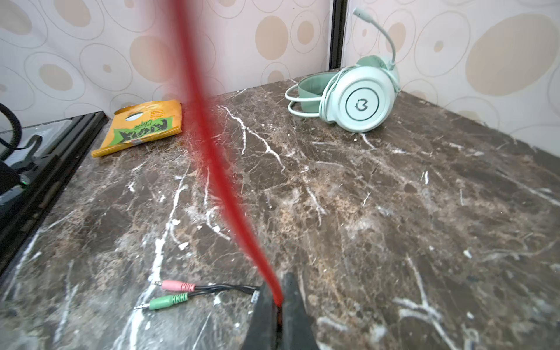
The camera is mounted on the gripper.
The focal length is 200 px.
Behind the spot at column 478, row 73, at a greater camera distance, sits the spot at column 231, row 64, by 24.9 cm.
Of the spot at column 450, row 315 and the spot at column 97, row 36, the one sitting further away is the spot at column 97, row 36.
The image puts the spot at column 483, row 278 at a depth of 17.7 cm.
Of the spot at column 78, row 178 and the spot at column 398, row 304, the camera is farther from the spot at column 78, row 178.
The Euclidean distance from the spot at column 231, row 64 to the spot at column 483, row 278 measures 66.3 cm.
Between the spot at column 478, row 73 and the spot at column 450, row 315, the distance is 39.0 cm.
